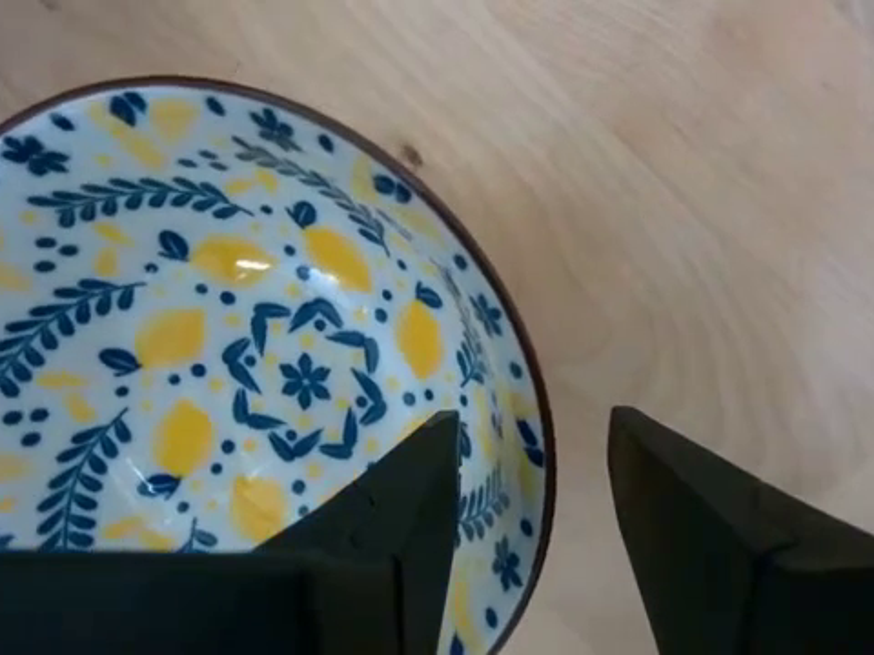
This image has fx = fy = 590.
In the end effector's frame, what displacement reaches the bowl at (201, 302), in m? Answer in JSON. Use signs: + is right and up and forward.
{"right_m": -0.077, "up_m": 0.012, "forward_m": 0.040}
